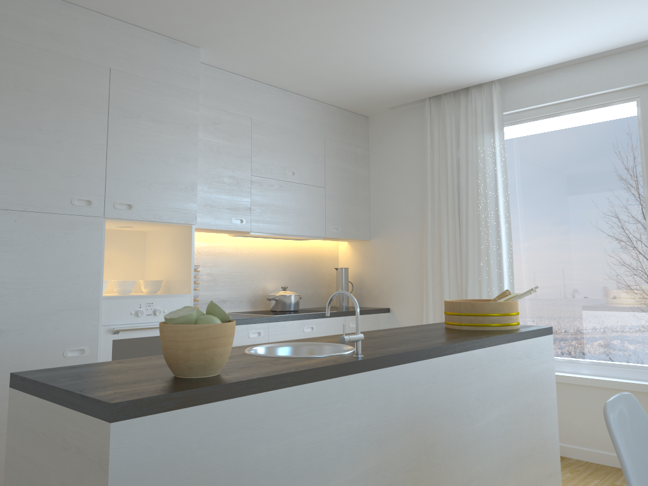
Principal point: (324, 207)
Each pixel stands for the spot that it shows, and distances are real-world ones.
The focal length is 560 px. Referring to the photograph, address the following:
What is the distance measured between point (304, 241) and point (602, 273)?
7.88ft

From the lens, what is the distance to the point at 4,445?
2614 mm

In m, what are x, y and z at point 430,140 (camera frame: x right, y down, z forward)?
(0.89, -0.56, 4.68)

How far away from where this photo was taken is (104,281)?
3296mm

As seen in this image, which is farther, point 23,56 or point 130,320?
point 130,320

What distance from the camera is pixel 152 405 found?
48.9 inches

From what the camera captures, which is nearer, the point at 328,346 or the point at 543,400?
the point at 328,346

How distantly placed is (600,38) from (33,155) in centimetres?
340

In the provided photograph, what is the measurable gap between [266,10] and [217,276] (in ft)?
6.76

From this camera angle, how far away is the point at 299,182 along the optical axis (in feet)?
14.7

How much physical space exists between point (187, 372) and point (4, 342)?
5.50 feet

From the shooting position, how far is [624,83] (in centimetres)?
374

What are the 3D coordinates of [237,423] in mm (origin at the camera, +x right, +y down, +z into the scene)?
(-217, 542, 1405)

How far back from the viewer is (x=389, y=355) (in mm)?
1883

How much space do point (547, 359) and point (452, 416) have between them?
0.94 meters

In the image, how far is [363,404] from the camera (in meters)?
1.76

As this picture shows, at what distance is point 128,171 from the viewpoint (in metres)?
3.19

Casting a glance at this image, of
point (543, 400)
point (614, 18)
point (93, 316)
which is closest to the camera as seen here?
point (543, 400)

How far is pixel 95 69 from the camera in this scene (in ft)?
10.2

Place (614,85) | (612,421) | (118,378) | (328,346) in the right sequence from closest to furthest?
(612,421)
(118,378)
(328,346)
(614,85)

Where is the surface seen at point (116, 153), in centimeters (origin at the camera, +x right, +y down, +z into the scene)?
(-117, -30, 315)

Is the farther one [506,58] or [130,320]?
[506,58]

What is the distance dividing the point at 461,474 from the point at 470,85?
3060 mm
